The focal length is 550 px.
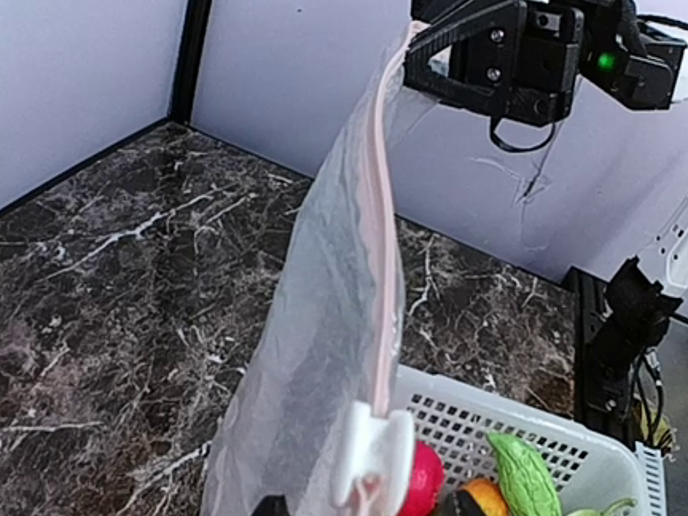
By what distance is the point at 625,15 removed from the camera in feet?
1.013

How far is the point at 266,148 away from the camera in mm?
923

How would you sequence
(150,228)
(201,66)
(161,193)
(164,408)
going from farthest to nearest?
(201,66) → (161,193) → (150,228) → (164,408)

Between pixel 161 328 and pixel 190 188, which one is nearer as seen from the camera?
pixel 161 328

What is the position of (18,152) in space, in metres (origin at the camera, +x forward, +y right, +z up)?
(0.593, -0.409, 0.127)

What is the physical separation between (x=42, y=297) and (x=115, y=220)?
0.156 metres

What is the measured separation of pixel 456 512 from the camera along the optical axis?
8.7cm

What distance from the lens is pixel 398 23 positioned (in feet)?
2.432

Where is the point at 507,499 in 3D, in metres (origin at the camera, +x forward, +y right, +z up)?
(0.396, 0.129, -0.194)

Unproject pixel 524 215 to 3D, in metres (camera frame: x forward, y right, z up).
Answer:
(0.835, 0.287, 0.065)

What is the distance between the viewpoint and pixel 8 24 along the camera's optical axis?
48.6cm

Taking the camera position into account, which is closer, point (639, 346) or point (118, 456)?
point (118, 456)

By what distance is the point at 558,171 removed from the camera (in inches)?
30.71

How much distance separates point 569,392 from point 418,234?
31.5 cm

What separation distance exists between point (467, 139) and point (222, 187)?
37.3cm

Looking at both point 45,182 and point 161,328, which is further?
point 45,182

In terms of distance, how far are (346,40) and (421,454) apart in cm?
61.7

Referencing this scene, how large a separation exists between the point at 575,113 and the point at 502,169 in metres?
0.144

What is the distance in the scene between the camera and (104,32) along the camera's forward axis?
0.647 metres

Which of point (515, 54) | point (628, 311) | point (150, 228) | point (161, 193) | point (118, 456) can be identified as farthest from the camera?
point (161, 193)

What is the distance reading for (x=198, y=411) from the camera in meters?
0.462

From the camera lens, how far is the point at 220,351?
523 mm

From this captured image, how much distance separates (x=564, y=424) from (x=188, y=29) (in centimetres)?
79.6
